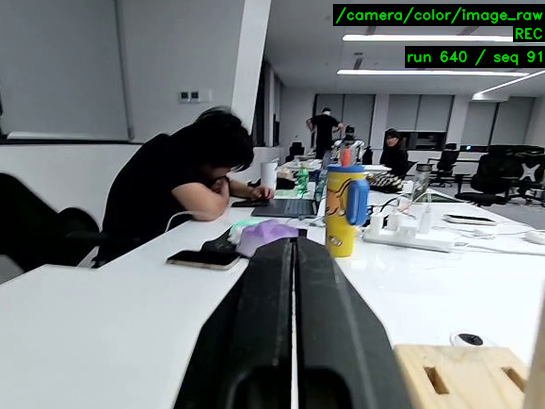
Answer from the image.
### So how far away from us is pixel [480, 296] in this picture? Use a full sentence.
Pixel [480, 296] is at a depth of 47.0 centimetres.

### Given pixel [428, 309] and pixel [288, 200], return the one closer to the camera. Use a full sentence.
Between pixel [428, 309] and pixel [288, 200], the one closer to the camera is pixel [428, 309].

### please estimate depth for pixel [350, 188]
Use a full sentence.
In this image, the depth of pixel [350, 188] is roughly 60.5 centimetres.

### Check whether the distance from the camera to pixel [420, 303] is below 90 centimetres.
yep

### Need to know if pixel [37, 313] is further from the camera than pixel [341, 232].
nope

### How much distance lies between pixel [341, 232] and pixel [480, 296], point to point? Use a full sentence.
The vector from pixel [341, 232] to pixel [480, 296] has a length of 28.6 centimetres.

